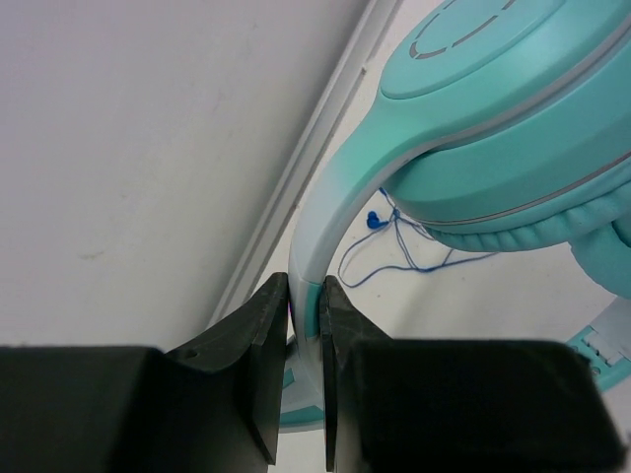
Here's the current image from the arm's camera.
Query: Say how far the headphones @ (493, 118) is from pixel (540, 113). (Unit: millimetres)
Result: 10 mm.
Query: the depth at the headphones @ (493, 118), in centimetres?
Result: 8.9 cm.
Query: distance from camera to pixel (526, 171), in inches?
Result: 3.5 in.
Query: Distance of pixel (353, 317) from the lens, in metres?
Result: 0.099 m.
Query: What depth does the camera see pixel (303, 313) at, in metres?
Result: 0.125 m.
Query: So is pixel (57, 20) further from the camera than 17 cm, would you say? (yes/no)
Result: Yes.
